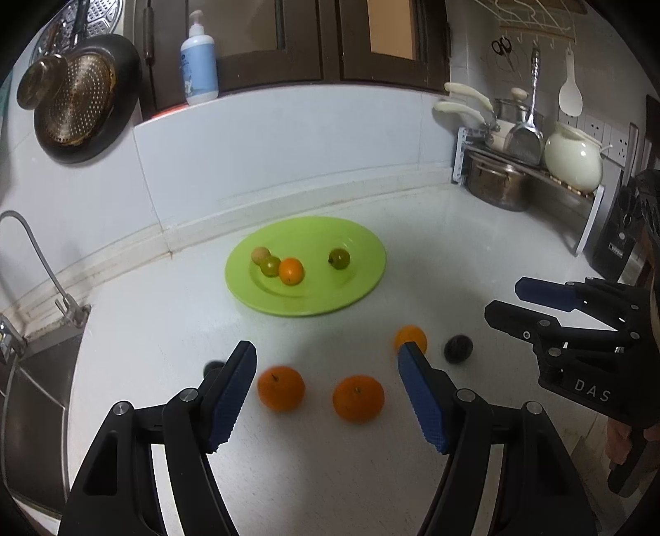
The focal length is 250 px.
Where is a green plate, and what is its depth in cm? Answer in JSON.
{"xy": [308, 239], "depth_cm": 39.3}
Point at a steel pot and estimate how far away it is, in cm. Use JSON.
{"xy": [493, 181], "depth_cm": 46.9}
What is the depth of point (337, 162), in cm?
46.8
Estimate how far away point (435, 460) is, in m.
0.151
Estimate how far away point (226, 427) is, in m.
0.071
